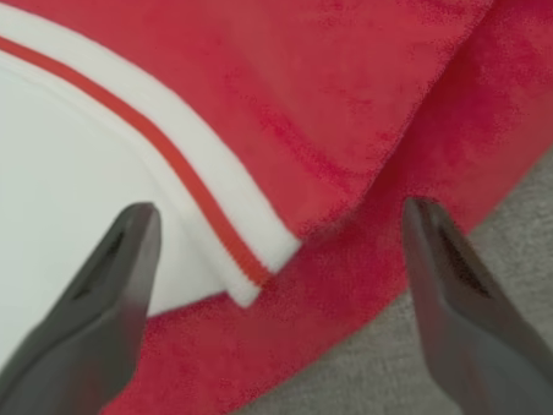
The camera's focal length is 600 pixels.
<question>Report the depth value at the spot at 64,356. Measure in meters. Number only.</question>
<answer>0.076</answer>
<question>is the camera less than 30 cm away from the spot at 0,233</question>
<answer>yep</answer>
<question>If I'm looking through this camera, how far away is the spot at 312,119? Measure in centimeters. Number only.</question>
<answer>10.7</answer>
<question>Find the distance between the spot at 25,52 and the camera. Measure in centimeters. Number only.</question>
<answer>14.8</answer>
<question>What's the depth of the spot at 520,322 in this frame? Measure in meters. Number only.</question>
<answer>0.082</answer>
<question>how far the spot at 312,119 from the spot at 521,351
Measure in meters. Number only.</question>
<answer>0.051</answer>
